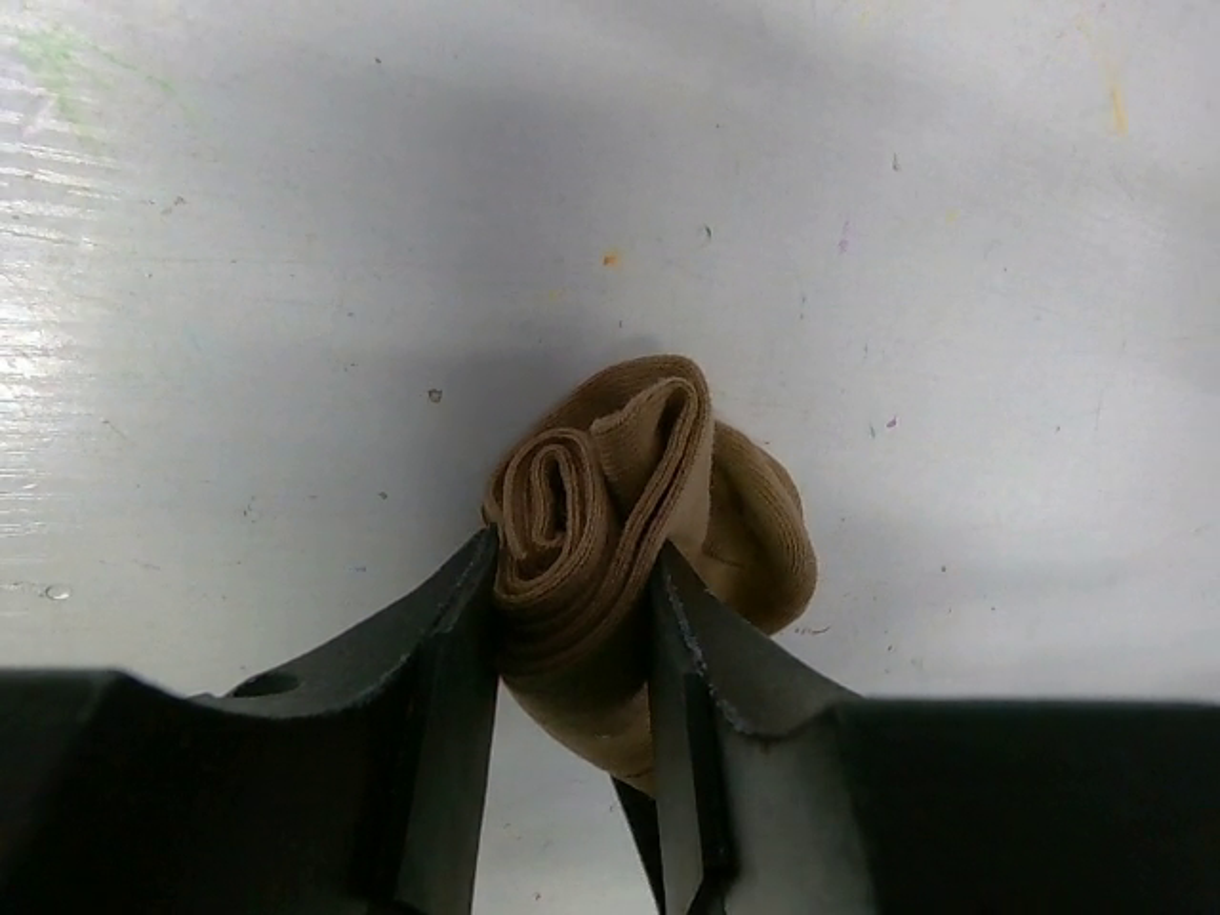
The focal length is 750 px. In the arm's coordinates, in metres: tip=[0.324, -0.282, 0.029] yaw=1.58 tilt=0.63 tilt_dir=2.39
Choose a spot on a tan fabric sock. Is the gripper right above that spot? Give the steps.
Tan fabric sock: at (630, 467)
Spot straight below the gripper: (577, 551)
Gap right in the picture ≈ 0.006 m
Gap up in the picture ≈ 0.021 m
Picture right, in the arm's axes = (cos(yaw), sin(yaw)) = (cos(1.58), sin(1.58)) = (-0.009, 1.000)
Picture up, in the arm's axes = (-sin(yaw), cos(yaw)) = (-1.000, -0.009)
Move = gap right * picture right + gap up * picture up = 0.006 * (-0.009, 1.000) + 0.021 * (-1.000, -0.009) = (-0.021, 0.006) m
Goal = tip + move = (0.324, -0.282) + (-0.021, 0.006) = (0.303, -0.276) m
Distance to move = sqrt((-0.021)^2 + 0.006^2) = 0.022 m
Lined up (within 0.02 m)? 0.022 >= 0.02, so no
